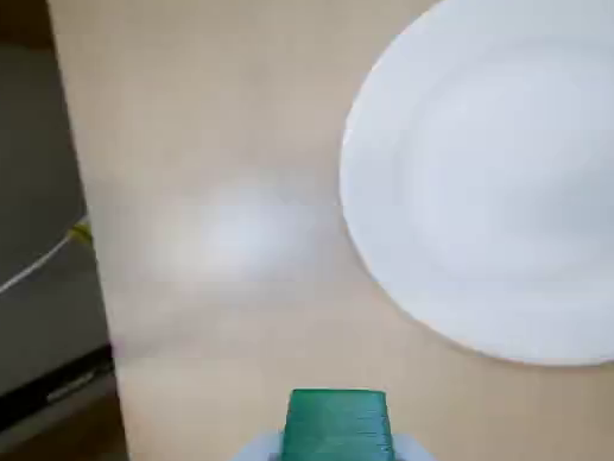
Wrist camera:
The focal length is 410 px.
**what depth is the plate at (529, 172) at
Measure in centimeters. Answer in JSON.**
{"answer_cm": 21.0}

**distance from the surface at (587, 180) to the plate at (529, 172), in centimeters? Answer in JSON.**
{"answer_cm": 2.4}

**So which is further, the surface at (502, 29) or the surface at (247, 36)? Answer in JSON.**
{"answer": "surface at (247, 36)"}

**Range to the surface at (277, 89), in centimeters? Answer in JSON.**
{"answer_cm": 26.0}

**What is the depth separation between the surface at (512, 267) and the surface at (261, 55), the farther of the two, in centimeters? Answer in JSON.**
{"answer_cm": 3.8}

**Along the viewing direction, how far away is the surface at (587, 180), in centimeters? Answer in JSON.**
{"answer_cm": 20.1}

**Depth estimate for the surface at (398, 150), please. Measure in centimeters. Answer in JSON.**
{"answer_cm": 23.1}

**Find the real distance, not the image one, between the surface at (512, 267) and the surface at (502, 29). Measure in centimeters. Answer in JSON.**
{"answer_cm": 11.3}

